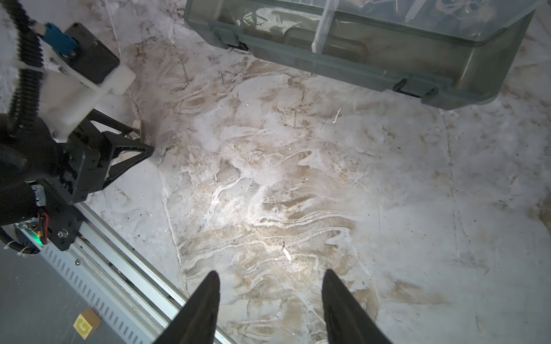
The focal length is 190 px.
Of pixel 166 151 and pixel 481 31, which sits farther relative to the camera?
pixel 166 151

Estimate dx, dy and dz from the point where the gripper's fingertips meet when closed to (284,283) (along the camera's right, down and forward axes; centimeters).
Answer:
(1.8, 8.3, 15.2)

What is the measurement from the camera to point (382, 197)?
0.22m

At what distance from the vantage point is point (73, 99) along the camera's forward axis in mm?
174

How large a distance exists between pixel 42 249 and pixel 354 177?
1.754ft

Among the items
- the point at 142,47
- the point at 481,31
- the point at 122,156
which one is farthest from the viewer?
the point at 142,47

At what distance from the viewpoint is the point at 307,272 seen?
0.784 feet

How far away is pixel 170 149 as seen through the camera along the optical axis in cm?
27.7

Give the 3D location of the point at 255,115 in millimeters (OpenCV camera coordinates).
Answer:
(-20, -66, 245)

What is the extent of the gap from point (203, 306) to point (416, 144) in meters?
0.24

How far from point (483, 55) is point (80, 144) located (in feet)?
1.26

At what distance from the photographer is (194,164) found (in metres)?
0.27

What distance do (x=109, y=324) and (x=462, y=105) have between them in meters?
0.54

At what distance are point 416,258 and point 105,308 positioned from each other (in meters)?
0.46

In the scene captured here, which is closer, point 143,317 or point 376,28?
point 376,28

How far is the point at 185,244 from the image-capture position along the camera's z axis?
0.28 meters

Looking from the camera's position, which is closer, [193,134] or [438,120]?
[438,120]

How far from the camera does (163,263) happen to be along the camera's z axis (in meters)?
0.29

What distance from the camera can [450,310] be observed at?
0.20 metres

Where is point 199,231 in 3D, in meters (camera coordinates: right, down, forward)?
(-0.101, 0.080, 0.272)

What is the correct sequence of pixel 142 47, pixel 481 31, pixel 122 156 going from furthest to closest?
pixel 142 47 > pixel 122 156 > pixel 481 31

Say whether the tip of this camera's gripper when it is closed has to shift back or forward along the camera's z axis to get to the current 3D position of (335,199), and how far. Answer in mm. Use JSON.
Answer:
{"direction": "forward", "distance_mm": 133}

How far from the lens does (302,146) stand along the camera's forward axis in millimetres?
234

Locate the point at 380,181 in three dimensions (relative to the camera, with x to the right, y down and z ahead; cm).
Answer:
(12.1, 1.1, 21.6)

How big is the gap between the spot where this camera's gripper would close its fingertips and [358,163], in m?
0.17

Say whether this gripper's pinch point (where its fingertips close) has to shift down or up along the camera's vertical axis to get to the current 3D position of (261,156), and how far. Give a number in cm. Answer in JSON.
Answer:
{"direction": "up", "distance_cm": 6.7}
